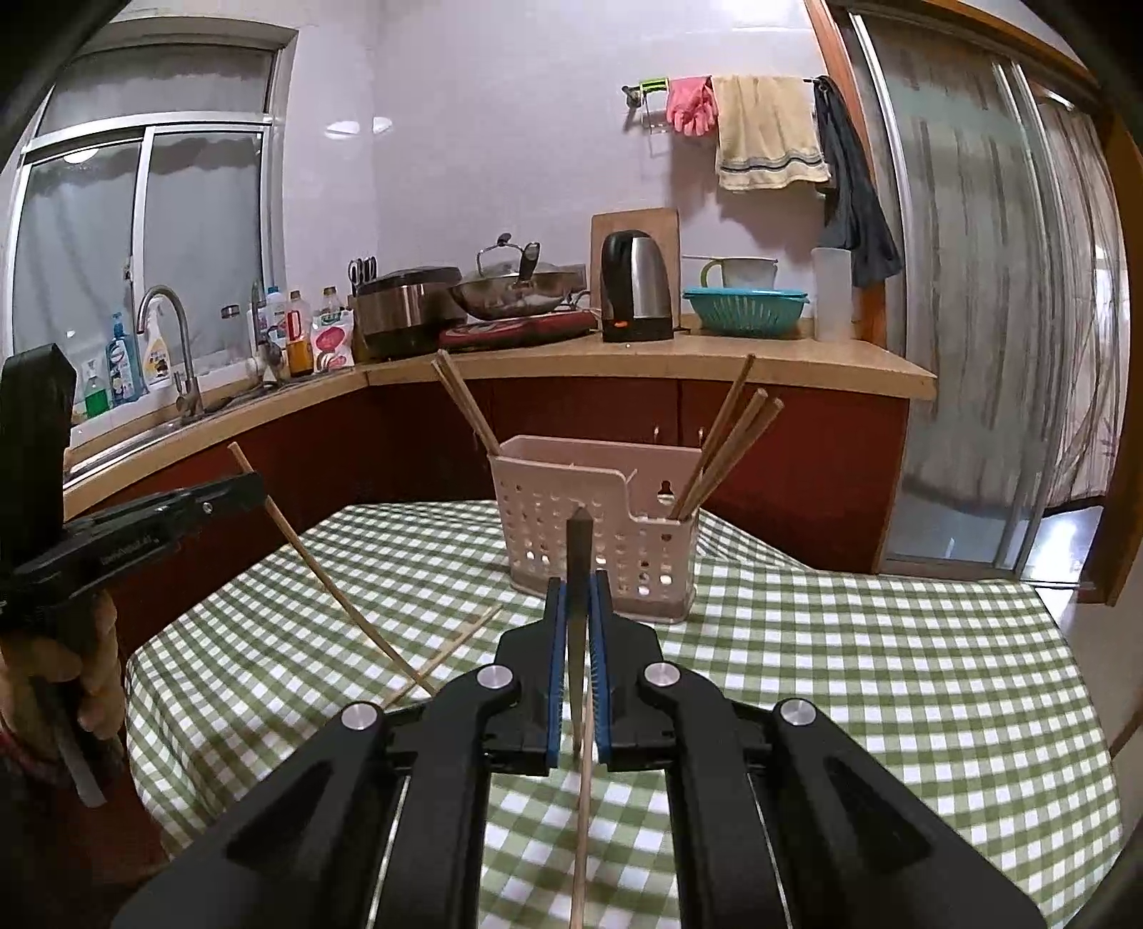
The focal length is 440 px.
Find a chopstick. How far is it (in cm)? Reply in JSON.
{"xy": [442, 362], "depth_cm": 34.9}
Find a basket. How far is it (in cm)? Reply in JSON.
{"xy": [764, 314], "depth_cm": 80.9}
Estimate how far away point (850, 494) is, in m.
0.60
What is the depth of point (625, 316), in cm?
80.2
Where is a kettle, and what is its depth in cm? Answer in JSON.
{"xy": [633, 272], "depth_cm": 76.7}
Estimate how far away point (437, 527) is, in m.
0.58
